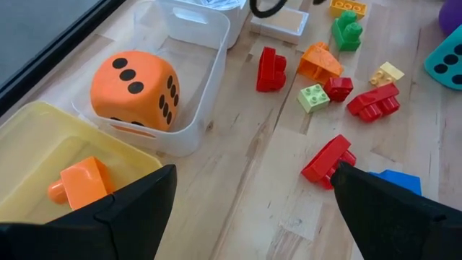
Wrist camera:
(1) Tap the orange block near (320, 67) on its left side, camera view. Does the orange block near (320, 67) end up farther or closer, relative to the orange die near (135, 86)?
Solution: Farther.
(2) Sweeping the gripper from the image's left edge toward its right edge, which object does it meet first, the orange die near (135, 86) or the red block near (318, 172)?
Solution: The orange die.
